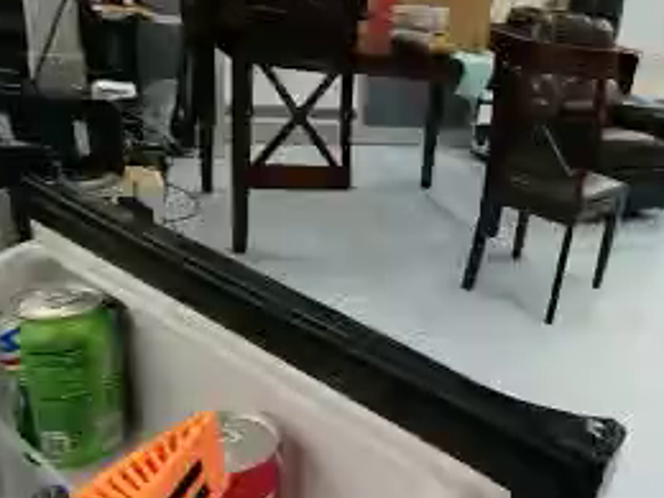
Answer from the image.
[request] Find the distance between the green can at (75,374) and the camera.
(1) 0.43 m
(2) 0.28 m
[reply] (1) 0.43 m
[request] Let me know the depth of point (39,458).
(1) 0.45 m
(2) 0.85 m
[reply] (1) 0.45 m
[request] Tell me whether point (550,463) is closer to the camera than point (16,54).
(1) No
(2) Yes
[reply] (2) Yes
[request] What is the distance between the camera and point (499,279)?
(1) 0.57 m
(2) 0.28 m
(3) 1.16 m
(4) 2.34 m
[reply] (4) 2.34 m
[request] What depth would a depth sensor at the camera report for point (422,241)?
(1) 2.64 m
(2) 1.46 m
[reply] (1) 2.64 m
